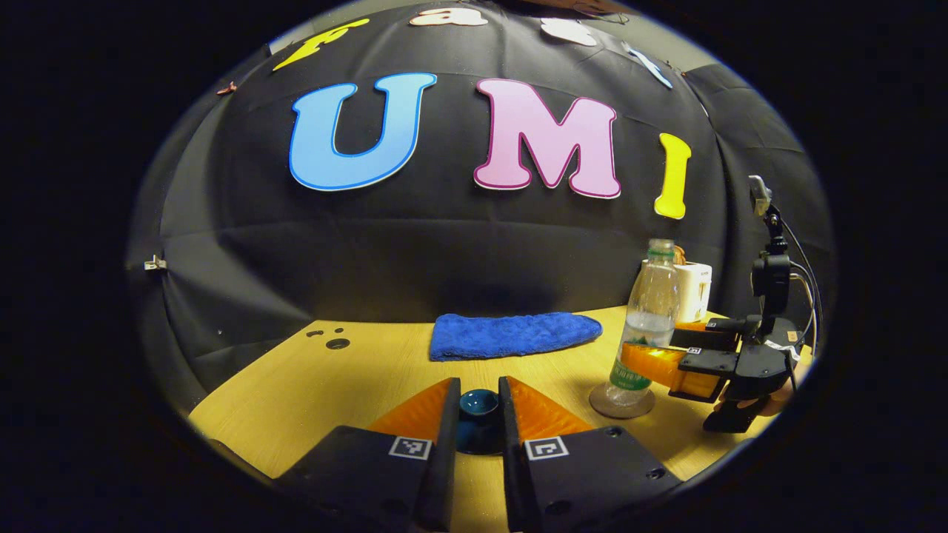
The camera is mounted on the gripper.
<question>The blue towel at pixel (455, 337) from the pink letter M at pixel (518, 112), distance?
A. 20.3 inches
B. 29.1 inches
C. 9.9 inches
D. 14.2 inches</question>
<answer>A. 20.3 inches</answer>
